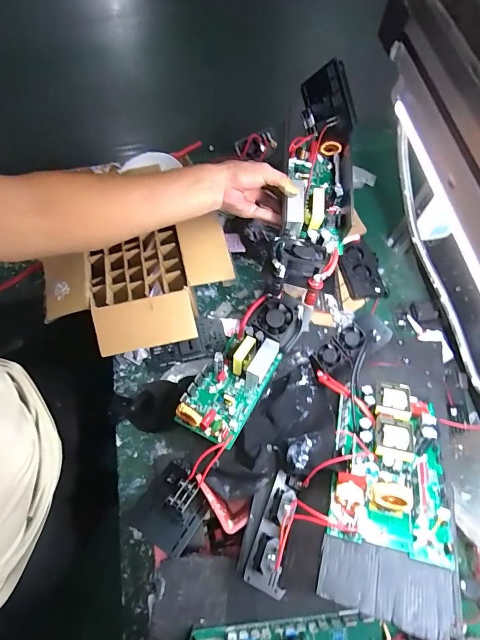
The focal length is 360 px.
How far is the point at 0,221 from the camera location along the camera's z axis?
0.34 m

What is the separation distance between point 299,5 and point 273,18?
0.331 feet

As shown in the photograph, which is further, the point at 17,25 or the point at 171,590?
the point at 17,25

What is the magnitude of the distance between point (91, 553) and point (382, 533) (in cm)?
47.2

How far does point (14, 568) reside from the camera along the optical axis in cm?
42.7

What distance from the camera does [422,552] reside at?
0.38m

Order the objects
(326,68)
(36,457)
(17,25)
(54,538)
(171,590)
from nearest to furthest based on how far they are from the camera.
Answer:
(36,457) → (171,590) → (326,68) → (54,538) → (17,25)

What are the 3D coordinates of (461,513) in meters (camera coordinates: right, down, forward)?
(0.260, 0.227, 0.421)

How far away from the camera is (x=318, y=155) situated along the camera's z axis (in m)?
0.59

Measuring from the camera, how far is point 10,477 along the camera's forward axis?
1.207 ft

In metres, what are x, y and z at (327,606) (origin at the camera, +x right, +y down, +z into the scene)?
(0.113, 0.370, 0.462)

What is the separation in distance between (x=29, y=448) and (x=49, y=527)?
29.6 centimetres

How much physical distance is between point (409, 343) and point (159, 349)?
43.6 cm

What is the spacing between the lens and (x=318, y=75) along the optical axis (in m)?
0.54

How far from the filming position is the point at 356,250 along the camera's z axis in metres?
0.69

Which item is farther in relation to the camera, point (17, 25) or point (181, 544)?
point (17, 25)

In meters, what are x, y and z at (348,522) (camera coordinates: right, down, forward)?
(0.122, 0.229, 0.404)

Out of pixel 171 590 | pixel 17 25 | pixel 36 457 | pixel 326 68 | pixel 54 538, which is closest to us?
pixel 36 457

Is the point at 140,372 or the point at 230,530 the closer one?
the point at 230,530

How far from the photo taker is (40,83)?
115.2 cm

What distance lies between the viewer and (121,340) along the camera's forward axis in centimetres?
52.0

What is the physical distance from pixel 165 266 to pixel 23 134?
106.7 cm

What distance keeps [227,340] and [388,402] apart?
0.28m
